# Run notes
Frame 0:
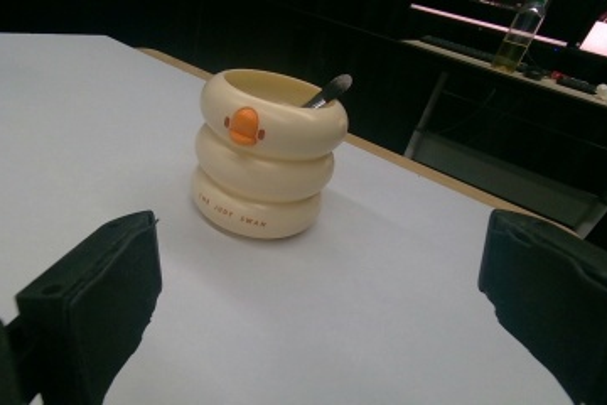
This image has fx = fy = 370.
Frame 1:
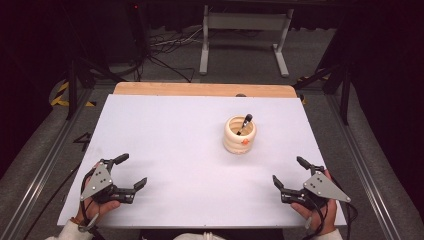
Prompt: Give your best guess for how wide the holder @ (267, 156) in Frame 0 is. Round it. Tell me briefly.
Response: Around 9 centimeters across.

